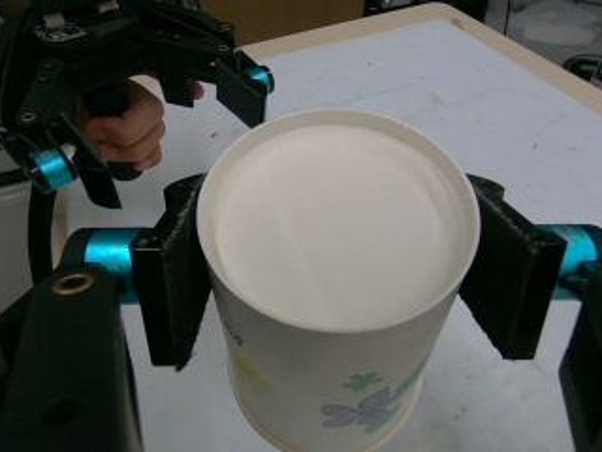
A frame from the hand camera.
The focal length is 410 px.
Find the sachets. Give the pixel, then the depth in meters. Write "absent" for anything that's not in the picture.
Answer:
absent
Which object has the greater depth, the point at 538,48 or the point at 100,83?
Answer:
I'd go with the point at 538,48.
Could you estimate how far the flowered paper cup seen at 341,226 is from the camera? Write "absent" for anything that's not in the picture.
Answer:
Depth: 0.088 m.
